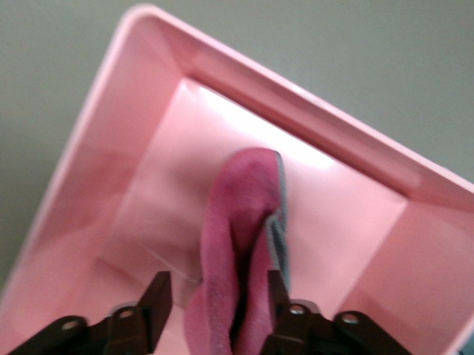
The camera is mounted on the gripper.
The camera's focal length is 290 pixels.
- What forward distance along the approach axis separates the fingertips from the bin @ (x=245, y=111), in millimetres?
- About 90 mm
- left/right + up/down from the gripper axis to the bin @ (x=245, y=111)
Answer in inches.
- 0.7 in right / 4.2 in up
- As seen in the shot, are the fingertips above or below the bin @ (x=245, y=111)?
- Below
